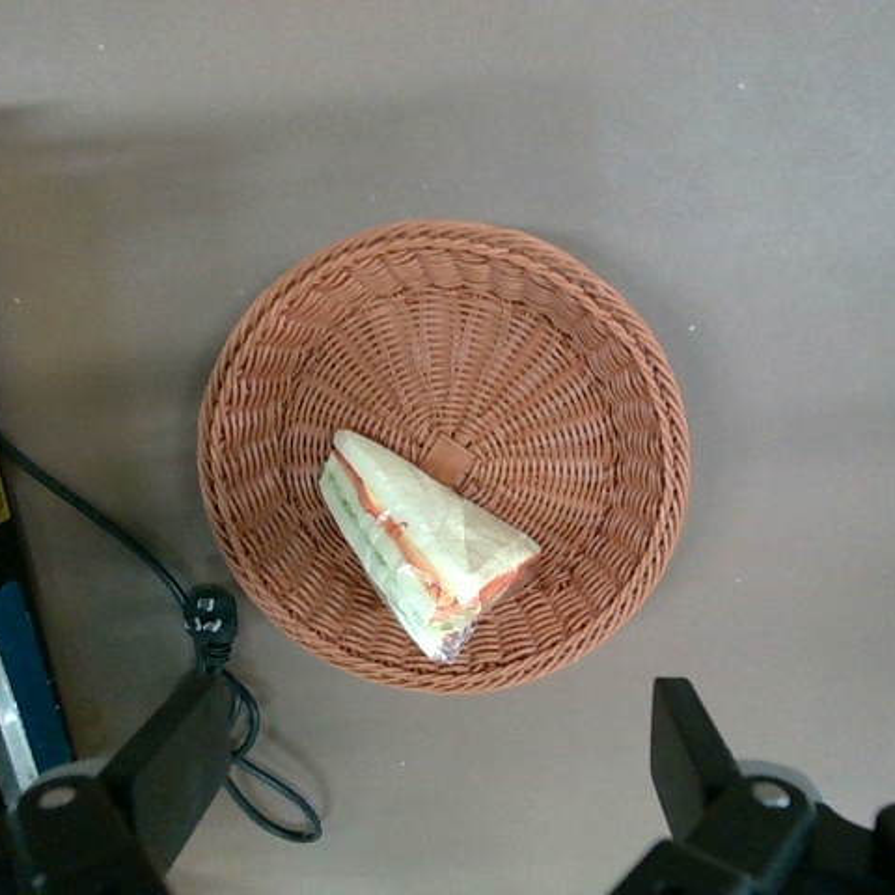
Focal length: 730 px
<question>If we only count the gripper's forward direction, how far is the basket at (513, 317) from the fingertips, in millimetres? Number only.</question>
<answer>296</answer>
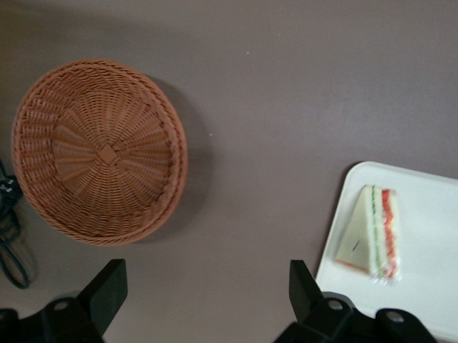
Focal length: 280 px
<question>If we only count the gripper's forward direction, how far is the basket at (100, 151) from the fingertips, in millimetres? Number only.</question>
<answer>311</answer>
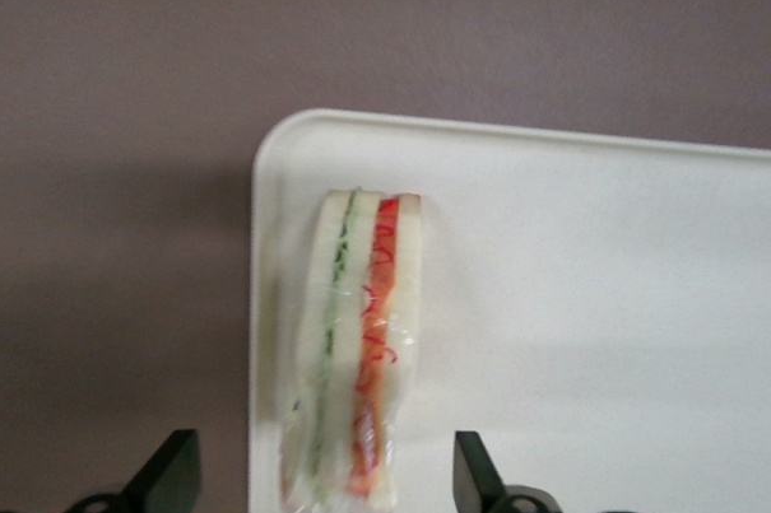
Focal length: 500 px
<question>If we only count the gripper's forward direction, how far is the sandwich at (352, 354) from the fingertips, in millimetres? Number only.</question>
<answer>33</answer>
